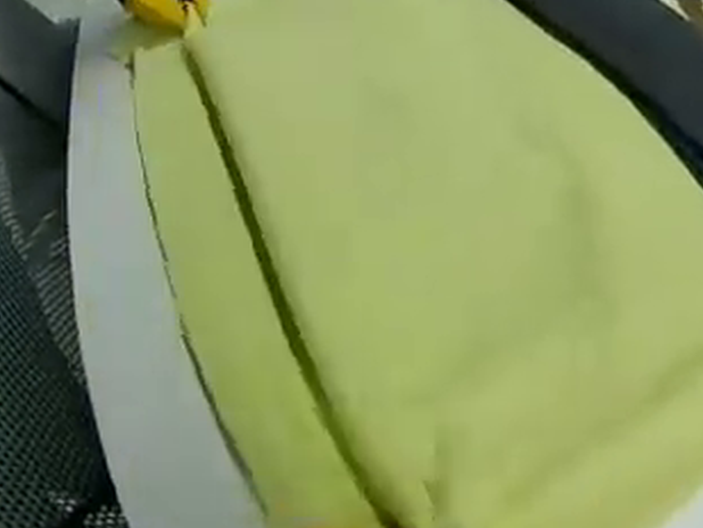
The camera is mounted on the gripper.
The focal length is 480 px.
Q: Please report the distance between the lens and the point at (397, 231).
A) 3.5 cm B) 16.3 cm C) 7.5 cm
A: B
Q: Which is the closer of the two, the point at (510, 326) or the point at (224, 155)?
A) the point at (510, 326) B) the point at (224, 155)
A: A
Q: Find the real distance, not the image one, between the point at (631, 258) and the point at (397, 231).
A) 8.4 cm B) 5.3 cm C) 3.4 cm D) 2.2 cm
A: A
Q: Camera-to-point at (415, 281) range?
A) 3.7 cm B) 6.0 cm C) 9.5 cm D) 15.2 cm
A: D
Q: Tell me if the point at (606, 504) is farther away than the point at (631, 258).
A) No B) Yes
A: A
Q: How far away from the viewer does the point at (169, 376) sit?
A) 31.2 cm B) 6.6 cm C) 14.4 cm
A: C
